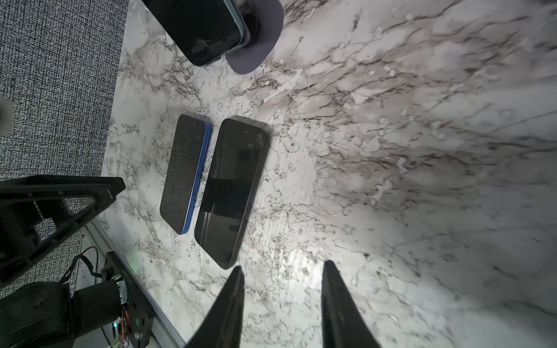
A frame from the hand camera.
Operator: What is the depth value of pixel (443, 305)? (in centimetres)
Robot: The depth is 11.5 centimetres.
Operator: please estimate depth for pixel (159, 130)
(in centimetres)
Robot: That's 33.0 centimetres.
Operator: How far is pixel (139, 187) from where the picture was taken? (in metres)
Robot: Maybe 0.358 metres.
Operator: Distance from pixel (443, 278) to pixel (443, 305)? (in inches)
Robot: I get 0.6 inches.
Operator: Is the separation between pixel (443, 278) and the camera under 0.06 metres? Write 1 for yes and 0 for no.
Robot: 0
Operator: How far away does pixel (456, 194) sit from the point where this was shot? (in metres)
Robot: Around 0.115 metres.
